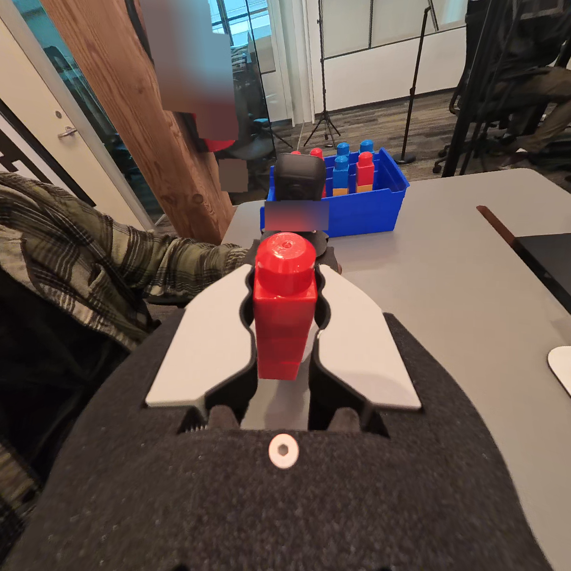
| the spot at pixel (5, 244) depth value (inches) | 10.7 |
| camera-nearest of the blue bin at pixel (371, 204) and the spot at pixel (552, 473) | spot at pixel (552, 473) |
| which farther the spot at pixel (138, 297) or the spot at pixel (521, 411) | spot at pixel (138, 297) |
| nearer to lens (the spot at pixel (68, 36) / the spot at pixel (444, 44)) | spot at pixel (68, 36) |
| spatial distance the spot at pixel (444, 44) to the blue bin at pixel (371, 204) (inches) | 202.4 |
| depth at the spot at pixel (332, 27) (inches) | 141.7 |
| the spot at pixel (521, 411) to the spot at pixel (5, 244) straight line (inches) | 23.7 |
